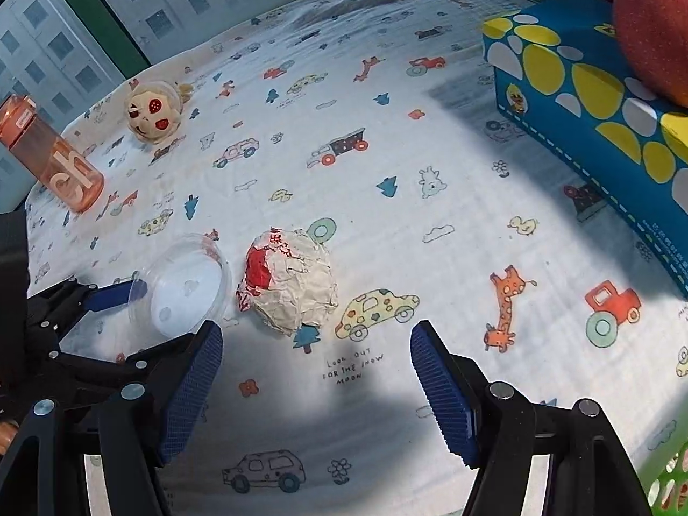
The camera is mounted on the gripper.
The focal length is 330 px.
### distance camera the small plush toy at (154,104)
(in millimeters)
The depth is 368 millimeters.

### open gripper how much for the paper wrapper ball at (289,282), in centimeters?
Looks like 5.8 centimeters.

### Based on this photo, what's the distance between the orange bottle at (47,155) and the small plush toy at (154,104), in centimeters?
The distance is about 17.3 centimeters.

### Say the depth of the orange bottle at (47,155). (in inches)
It's roughly 13.1 inches from the lens.

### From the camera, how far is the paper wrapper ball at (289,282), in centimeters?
17.3 centimeters or so.

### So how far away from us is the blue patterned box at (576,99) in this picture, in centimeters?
Looks like 13.3 centimeters.

